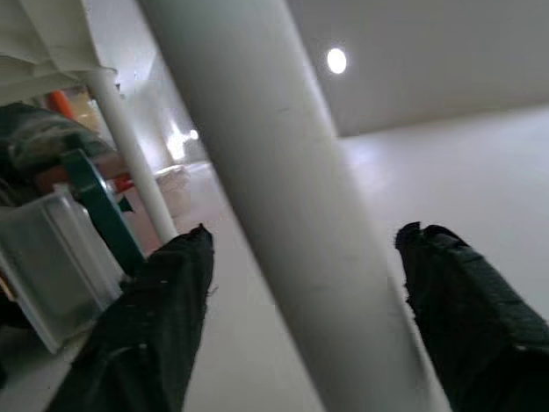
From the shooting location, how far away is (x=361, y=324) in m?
0.08

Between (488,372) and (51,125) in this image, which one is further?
(51,125)

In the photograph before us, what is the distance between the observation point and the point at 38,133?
985 millimetres

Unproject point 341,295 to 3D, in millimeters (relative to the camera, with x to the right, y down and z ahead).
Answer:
(15, 21, 82)

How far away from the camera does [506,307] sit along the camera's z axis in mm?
64

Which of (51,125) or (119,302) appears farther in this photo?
(51,125)

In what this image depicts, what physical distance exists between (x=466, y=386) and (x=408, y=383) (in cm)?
1.8

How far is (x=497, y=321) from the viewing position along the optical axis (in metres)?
0.06

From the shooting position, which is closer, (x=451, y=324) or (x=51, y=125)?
(x=451, y=324)

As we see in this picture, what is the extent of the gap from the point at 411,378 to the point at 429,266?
2.7cm

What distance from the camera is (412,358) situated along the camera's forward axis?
0.277 feet

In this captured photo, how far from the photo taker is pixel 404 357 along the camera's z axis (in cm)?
8.4

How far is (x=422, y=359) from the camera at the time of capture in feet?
0.28

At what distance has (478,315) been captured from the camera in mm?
67

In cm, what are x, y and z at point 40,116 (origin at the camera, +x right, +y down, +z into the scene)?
(-64.4, -24.7, 98.3)

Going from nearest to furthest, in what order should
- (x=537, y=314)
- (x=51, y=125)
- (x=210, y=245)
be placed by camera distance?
(x=537, y=314), (x=210, y=245), (x=51, y=125)

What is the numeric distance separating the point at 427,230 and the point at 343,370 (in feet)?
0.13

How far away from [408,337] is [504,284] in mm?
27

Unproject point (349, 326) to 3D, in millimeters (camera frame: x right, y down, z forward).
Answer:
(17, 28, 83)

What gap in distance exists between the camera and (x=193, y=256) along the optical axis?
8.1cm

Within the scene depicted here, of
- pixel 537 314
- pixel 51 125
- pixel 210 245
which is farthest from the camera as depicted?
pixel 51 125

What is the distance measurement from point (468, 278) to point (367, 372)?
0.106 ft
